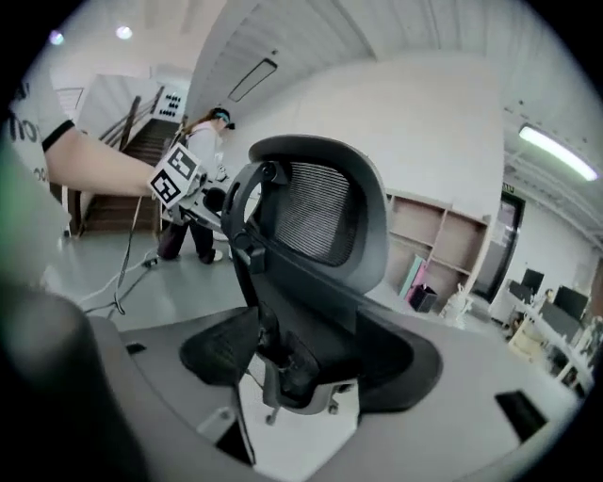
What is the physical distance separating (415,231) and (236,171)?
3004 mm

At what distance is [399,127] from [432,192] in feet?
1.756

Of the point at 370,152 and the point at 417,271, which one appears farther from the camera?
the point at 370,152

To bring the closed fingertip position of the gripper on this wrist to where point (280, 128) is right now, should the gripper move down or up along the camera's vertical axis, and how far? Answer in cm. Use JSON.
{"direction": "up", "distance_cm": 153.9}

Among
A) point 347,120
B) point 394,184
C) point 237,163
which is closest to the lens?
point 394,184

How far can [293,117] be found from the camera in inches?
57.36

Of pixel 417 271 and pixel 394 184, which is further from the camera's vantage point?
pixel 394 184

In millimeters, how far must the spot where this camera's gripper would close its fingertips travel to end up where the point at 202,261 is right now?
1604

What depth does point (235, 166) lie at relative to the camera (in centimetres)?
256.5

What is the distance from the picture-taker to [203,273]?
3.822 ft

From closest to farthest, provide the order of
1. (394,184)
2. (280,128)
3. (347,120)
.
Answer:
(394,184) → (347,120) → (280,128)

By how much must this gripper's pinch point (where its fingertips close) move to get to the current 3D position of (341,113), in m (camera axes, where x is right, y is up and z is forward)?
(0.345, 1.220, 0.943)

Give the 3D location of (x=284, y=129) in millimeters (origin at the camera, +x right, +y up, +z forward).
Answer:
(-272, 1416, 1567)

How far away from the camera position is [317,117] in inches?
48.13

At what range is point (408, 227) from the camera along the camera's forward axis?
794 millimetres

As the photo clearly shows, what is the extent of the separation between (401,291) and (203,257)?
1.697m

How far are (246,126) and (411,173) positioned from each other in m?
3.109

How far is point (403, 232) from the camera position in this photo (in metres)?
0.816

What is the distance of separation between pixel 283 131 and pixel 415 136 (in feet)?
5.030

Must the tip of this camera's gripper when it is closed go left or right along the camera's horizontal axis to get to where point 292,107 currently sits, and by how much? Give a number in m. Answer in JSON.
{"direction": "left", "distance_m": 0.158}

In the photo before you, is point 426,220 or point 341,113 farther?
point 341,113

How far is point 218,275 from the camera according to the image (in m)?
1.208

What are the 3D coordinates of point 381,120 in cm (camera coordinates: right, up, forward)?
(59.2, 92.7, 83.8)

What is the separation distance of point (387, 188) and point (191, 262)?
1892mm

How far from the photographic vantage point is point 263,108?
1.954 metres

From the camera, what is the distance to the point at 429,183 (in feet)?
2.284

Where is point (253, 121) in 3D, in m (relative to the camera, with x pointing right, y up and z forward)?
(-0.962, 2.200, 2.147)
